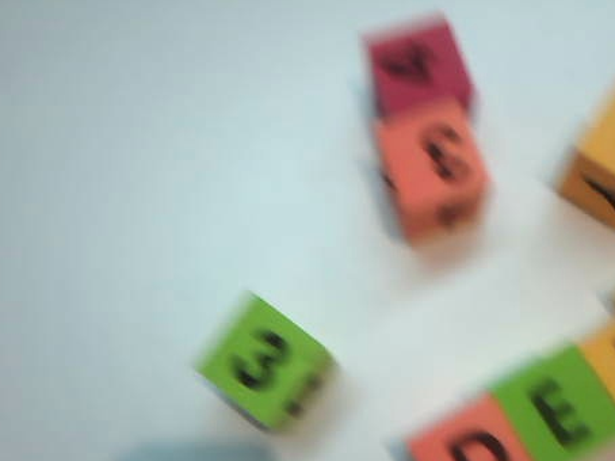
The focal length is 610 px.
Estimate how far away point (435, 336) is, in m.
0.37
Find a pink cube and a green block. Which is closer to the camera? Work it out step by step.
Pink cube: pixel (417, 67), depth ≈ 34.7 cm
Green block: pixel (267, 362), depth ≈ 31.4 cm
Compare the depths: 31.4 < 34.7
Closer to the camera: green block
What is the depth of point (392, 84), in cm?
34.5
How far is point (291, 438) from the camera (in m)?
0.36
